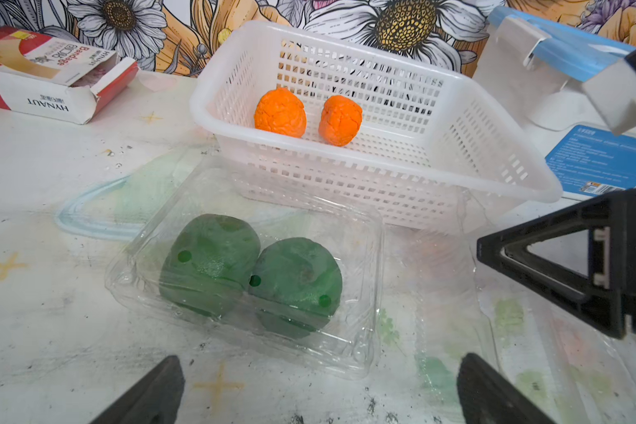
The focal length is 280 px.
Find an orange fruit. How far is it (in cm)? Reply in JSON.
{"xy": [281, 110], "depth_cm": 34.2}
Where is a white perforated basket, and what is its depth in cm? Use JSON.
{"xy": [440, 141], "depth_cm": 44.6}
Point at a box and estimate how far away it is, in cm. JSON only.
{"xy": [16, 70], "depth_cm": 30.6}
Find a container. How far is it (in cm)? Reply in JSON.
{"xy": [225, 188], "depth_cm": 31.2}
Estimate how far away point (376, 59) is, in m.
0.407
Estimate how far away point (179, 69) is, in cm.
48.4
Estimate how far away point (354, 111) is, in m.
0.371
